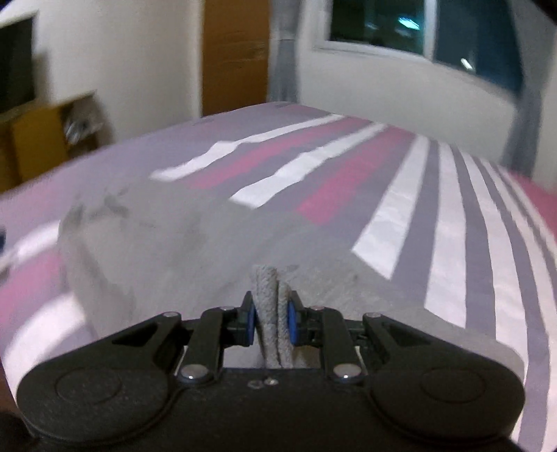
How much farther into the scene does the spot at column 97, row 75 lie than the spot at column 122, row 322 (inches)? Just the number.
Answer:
42.5
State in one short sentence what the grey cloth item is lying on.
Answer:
The grey cloth item is lying on the bed.
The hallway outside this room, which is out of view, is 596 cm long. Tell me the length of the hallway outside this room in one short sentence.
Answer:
The hallway is 596 cm long.
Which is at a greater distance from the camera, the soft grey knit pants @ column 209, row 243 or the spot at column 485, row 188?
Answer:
spot at column 485, row 188
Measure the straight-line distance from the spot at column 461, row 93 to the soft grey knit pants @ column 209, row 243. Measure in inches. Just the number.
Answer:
76.5
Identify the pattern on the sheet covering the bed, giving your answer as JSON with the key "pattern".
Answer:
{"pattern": "stripes"}
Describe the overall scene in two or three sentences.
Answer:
A black two-fingered gripper is pinching a fold of grey fabric over a bed with a striped cover. The room behind is blurred, with pale walls, a brown door and a window.
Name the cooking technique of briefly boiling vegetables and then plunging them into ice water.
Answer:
Blanching
